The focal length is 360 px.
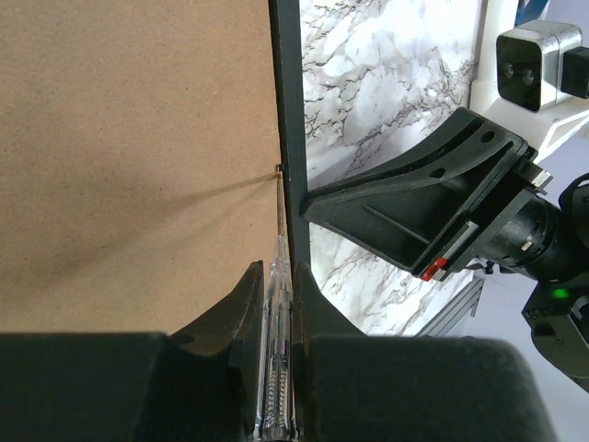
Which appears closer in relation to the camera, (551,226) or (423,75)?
(551,226)

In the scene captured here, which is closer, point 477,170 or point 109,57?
point 109,57

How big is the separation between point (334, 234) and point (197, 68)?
0.544 feet

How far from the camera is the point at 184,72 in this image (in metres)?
0.153

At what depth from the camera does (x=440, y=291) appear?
542 millimetres

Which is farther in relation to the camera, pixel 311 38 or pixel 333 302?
pixel 333 302

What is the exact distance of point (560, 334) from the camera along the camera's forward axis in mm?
252

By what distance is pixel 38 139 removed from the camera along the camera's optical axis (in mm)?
125

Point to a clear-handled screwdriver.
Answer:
(278, 305)

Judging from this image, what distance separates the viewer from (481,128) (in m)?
0.208

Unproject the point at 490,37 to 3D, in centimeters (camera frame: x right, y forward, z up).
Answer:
(18.7, 34.6, 18.2)

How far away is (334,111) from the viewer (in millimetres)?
238

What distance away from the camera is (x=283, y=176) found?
21.2 cm

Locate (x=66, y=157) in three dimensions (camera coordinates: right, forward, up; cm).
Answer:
(-8.6, 13.3, 2.5)

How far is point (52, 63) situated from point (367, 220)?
172mm

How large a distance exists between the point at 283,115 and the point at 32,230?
126mm

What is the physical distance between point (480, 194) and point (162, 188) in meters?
0.175

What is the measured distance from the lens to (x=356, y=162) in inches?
10.80

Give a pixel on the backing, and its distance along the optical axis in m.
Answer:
(139,138), 0.149 m
